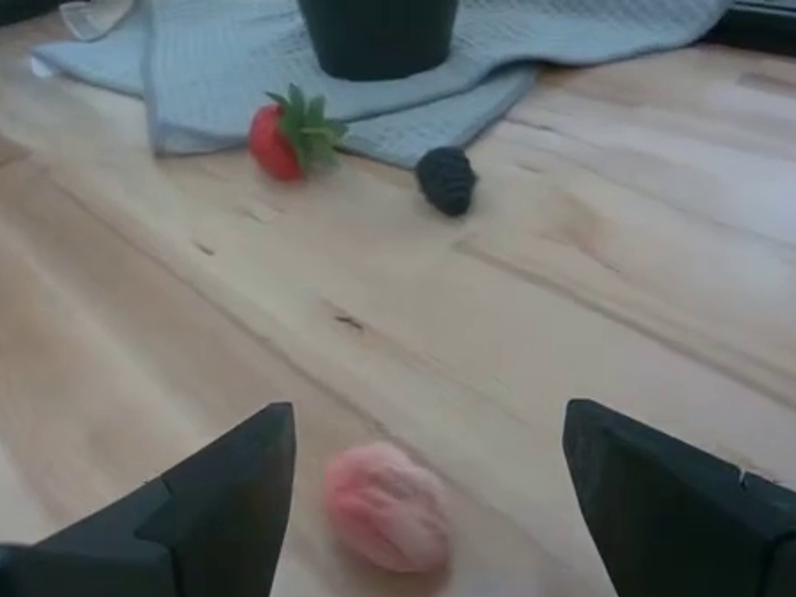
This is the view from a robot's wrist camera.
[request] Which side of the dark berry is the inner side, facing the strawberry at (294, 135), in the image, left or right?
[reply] left
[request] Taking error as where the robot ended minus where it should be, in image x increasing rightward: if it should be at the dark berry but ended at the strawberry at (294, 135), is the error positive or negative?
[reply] negative
